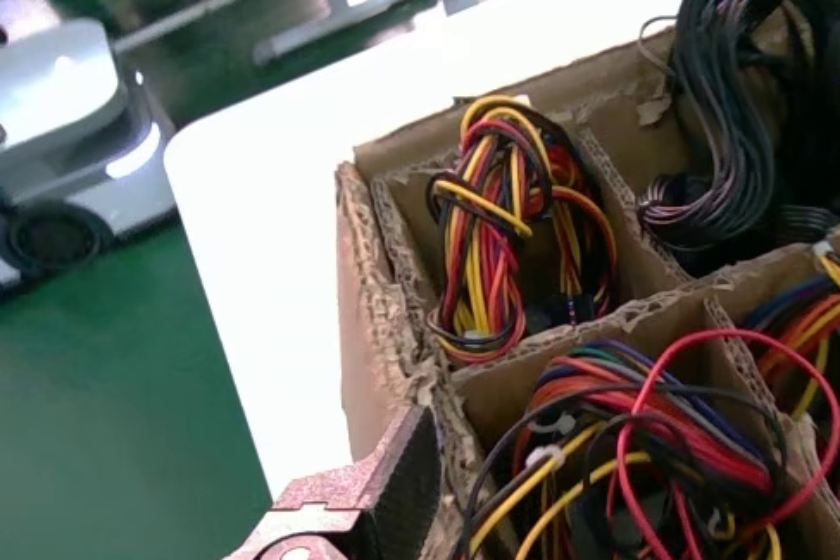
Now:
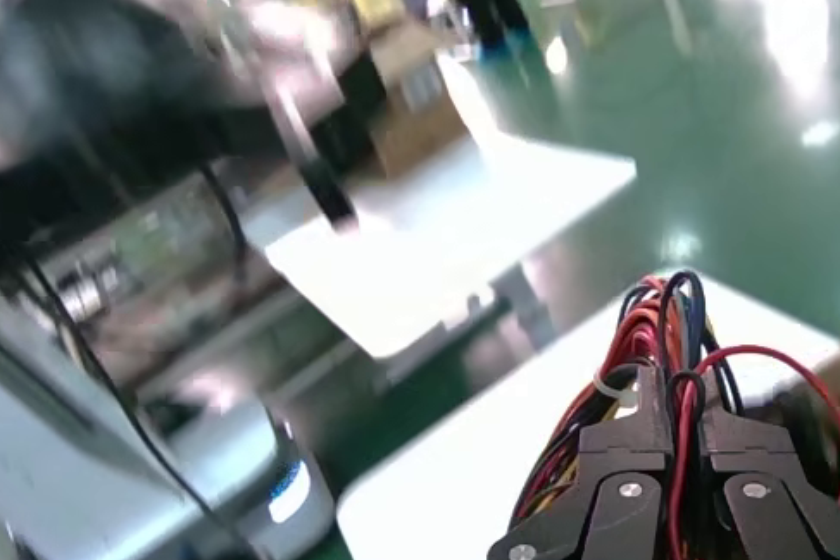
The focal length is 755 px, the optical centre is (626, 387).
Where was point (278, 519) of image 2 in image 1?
[114, 175]
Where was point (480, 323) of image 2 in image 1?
[393, 4]
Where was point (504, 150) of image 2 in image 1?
out of view
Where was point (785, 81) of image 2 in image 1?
out of view
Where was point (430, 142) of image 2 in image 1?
out of view
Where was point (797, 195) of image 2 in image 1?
out of view
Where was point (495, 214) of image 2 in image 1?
out of view
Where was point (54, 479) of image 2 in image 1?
out of view
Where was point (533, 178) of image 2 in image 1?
out of view
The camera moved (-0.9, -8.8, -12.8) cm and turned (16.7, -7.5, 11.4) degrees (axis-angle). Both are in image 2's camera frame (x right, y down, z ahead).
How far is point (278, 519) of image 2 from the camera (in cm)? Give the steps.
Same point in image 1: (114, 175)
Lens distortion: small
Without the rotation = (114, 175) rotated by (-16.7, 7.5, -11.4) degrees = (247, 492)
Shift in x = 247 - 278 = -31 px
Pixels from centre = 247 - 626 = -379 px
Depth = (focal length * move right - pixels from centre * move ahead) / shift = (755 * (-0.9) - (-379) * (-12.8)) / (-31) = (-679.5 - 4851.2) / (-31) = -5530.7 / (-31) = 178.4 cm
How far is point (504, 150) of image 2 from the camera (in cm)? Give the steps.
Same point in image 1: out of view, so can't triangulate
Depth by eye ≈ 173.4 cm
